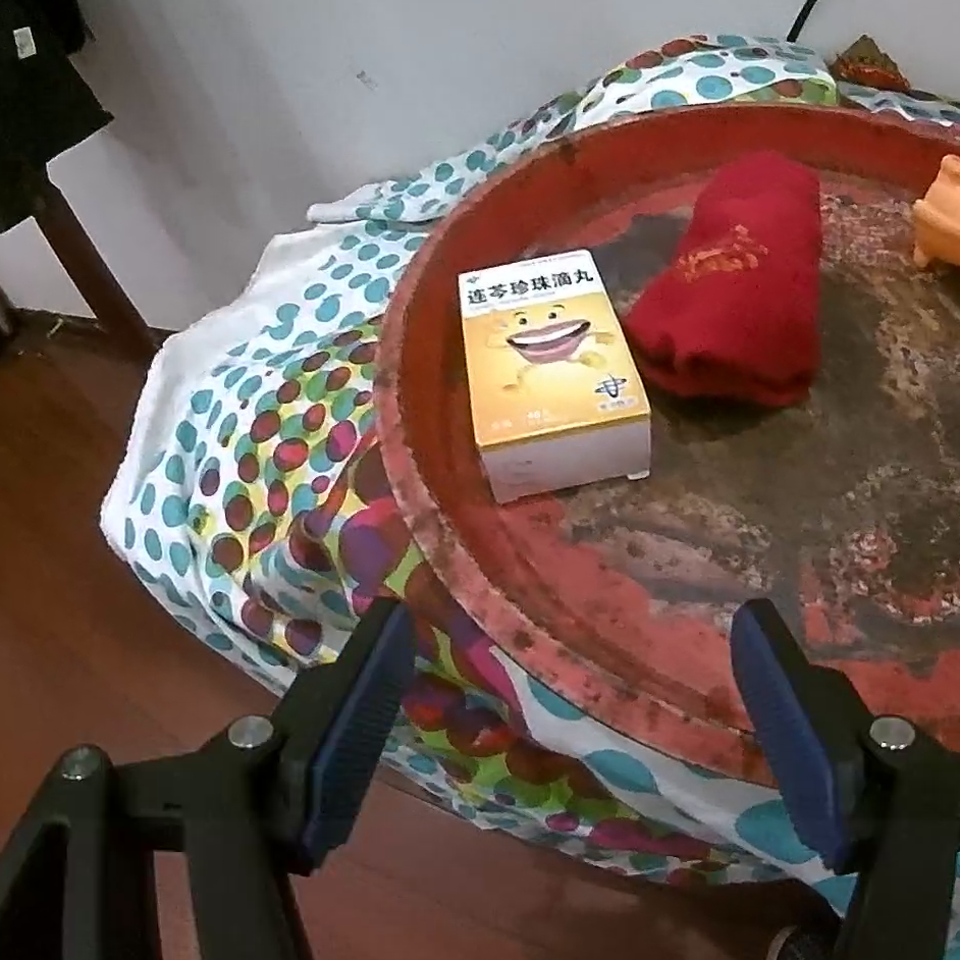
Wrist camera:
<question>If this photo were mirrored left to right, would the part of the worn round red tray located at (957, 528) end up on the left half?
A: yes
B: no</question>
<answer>A: yes</answer>
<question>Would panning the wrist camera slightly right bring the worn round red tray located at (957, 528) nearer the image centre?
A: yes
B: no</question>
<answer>A: yes</answer>
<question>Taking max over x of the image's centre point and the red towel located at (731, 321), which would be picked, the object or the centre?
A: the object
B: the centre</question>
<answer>A: the object</answer>
